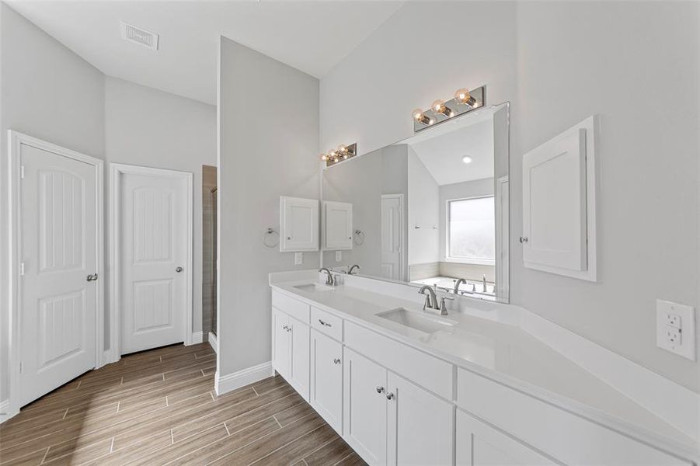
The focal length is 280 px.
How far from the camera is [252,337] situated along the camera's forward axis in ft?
8.07

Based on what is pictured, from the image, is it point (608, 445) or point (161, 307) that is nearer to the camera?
point (608, 445)

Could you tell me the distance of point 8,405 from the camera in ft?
6.43

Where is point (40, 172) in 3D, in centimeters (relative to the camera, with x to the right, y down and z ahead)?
(-246, -49, 221)

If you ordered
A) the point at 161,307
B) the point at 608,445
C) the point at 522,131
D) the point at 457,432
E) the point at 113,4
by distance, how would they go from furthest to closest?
the point at 161,307 → the point at 113,4 → the point at 522,131 → the point at 457,432 → the point at 608,445

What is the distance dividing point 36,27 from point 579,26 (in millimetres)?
3634

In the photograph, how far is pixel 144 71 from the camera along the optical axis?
281 cm

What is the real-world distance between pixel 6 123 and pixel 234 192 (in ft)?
5.19

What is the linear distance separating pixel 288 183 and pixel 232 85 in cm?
94

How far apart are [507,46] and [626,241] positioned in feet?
3.76

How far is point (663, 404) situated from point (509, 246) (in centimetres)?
83

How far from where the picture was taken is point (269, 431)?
183 centimetres

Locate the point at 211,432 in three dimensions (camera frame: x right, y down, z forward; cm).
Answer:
(-91, 131, 183)

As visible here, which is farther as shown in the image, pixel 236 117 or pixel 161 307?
pixel 161 307

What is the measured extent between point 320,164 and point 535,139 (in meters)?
2.04

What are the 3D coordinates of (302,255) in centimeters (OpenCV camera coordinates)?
(-47, 22, 276)

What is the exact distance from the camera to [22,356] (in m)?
2.06

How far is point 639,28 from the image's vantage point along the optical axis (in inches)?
29.6

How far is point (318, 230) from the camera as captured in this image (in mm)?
2803

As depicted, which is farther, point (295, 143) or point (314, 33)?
point (295, 143)

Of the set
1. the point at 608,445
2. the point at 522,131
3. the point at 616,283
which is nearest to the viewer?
the point at 608,445

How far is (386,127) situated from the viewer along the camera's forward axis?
7.12ft

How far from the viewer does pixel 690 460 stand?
585 mm
